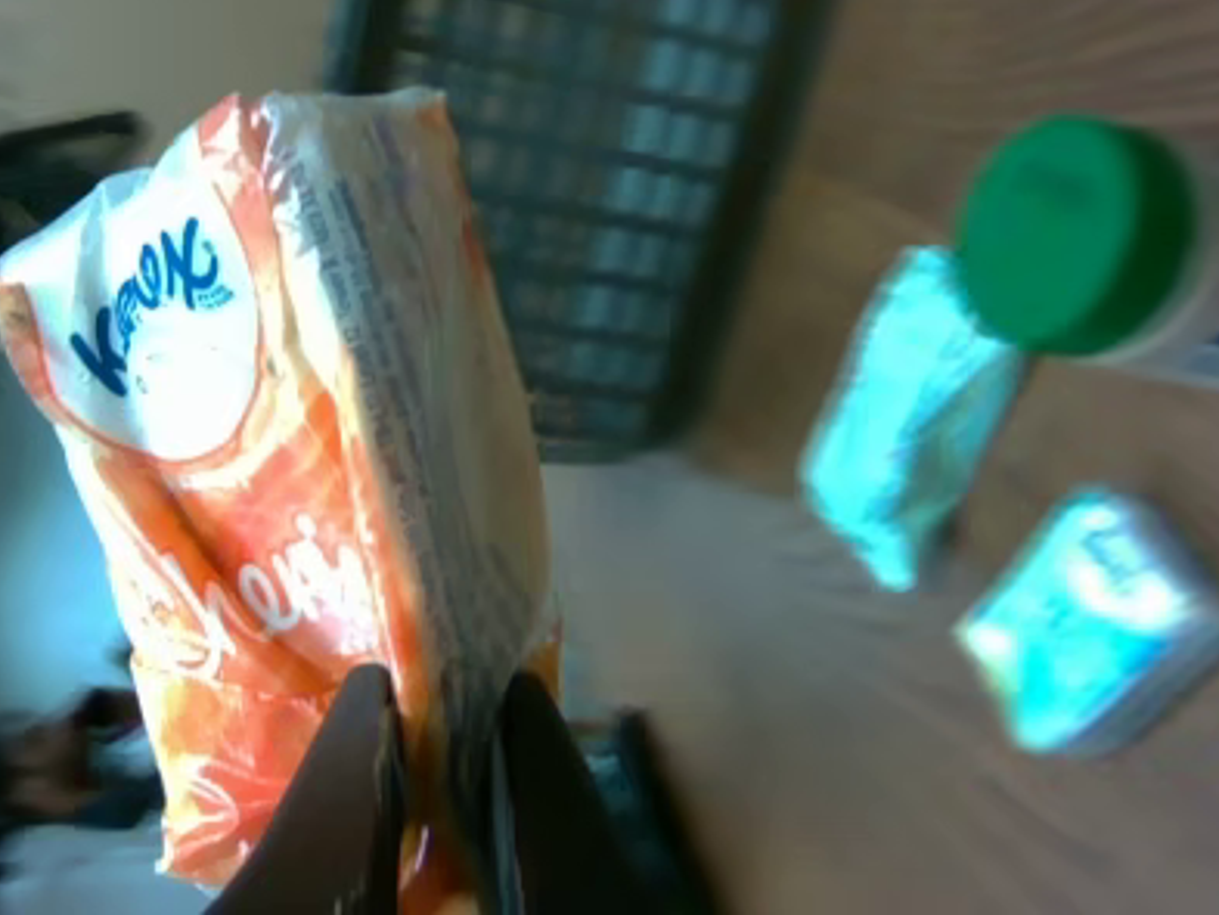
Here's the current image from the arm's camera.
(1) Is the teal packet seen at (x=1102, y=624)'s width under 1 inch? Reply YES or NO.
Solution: NO.
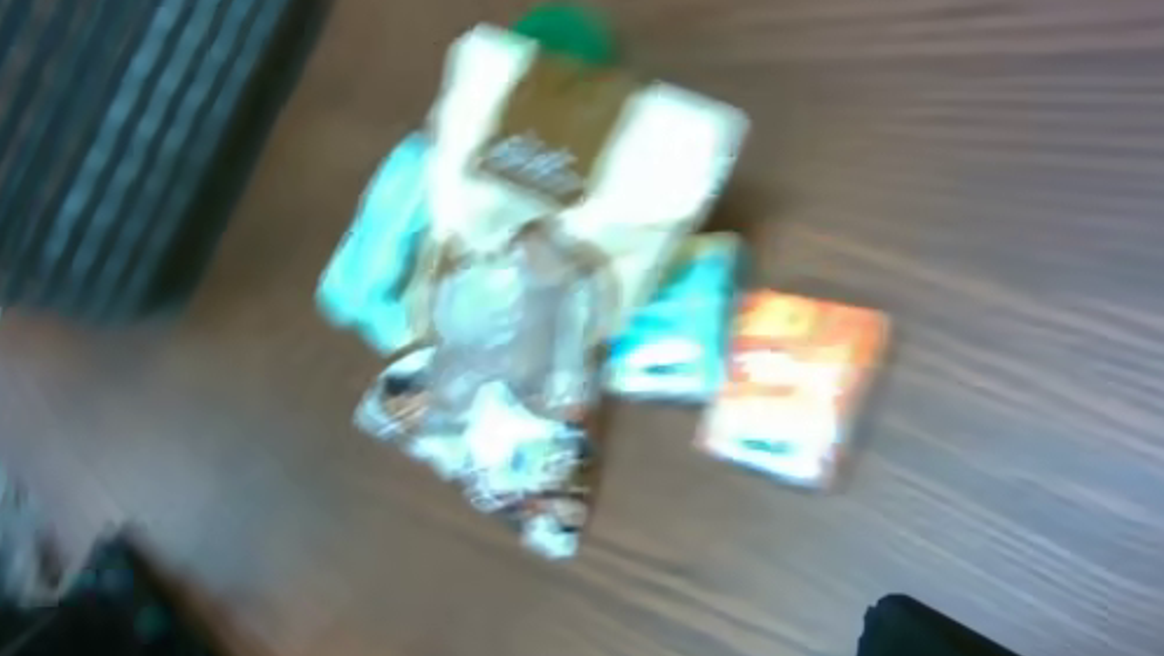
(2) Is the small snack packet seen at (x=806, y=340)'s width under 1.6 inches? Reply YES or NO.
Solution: NO.
